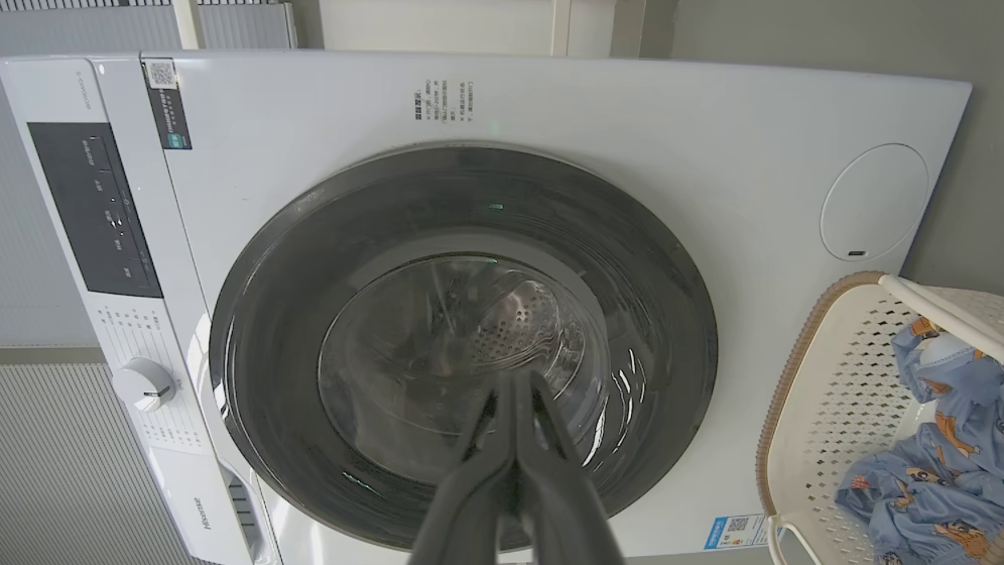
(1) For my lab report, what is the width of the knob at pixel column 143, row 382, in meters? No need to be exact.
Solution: 0.05m.
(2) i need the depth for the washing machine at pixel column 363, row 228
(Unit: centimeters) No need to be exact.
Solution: 37cm.
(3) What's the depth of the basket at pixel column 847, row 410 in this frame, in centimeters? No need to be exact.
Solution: 49cm.
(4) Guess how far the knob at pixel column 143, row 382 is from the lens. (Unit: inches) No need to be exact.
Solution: 18in.
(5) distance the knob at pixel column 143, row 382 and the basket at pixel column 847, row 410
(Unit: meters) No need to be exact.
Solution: 0.68m.
